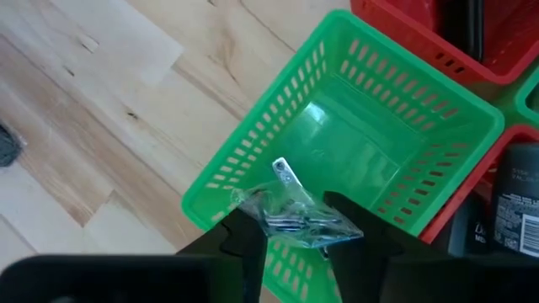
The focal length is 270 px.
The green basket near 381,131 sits twelve centimetres from the gripper's fingertips.
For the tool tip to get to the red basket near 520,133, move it twelve centimetres to the right, two centimetres up and four centimetres forward.
